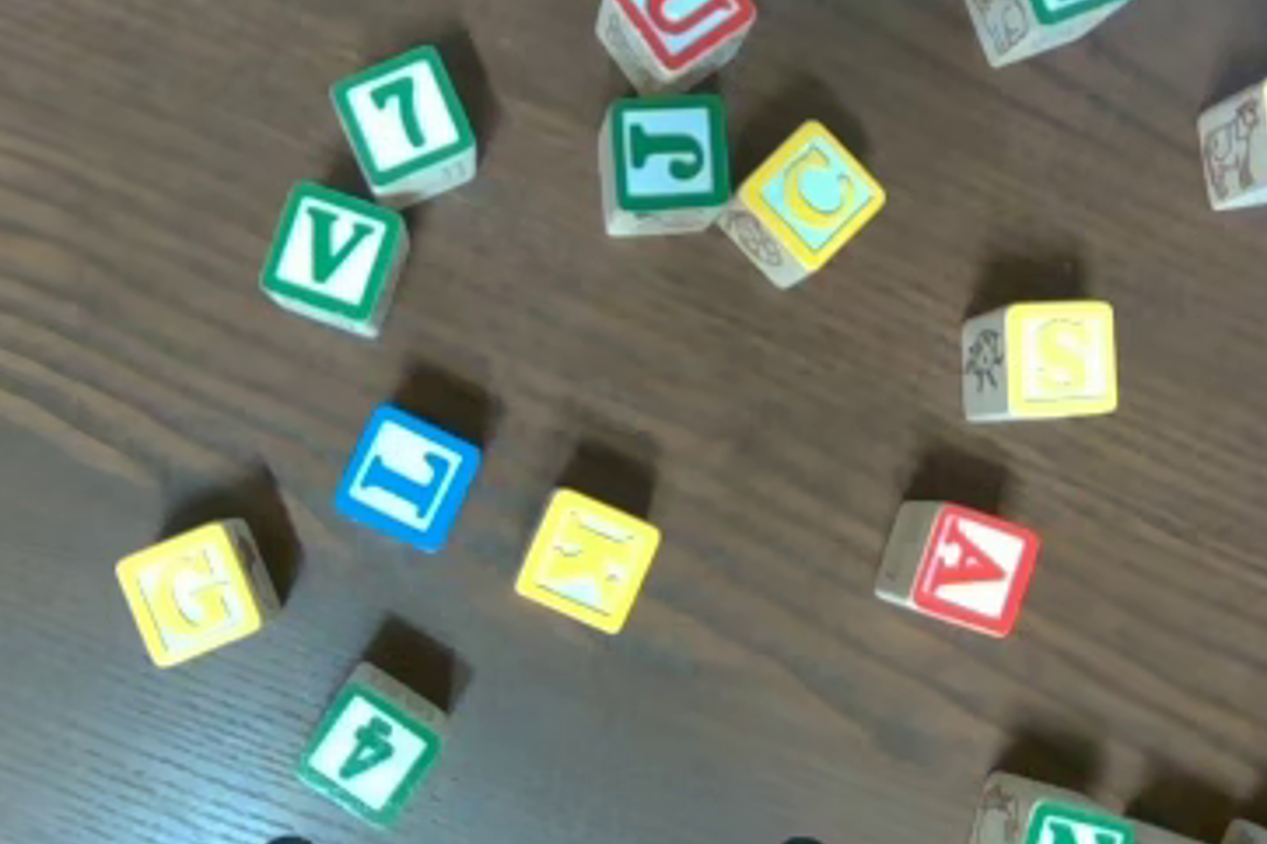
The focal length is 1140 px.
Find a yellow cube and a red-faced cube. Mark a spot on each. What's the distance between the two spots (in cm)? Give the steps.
Yellow cube: pixel (582, 572), depth ≈ 30.0 cm
Red-faced cube: pixel (677, 15), depth ≈ 29.8 cm
Gap in the image plane ≈ 14.8 cm
Depth gap = 30.0 − 29.8 = 0.2 cm
Straight-line distance = √(gap in the image plane² + depth gap²) = √(14.8² + 0.2²) = 14.8 cm
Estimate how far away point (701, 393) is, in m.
0.331
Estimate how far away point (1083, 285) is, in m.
0.335
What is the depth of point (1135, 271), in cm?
33.6
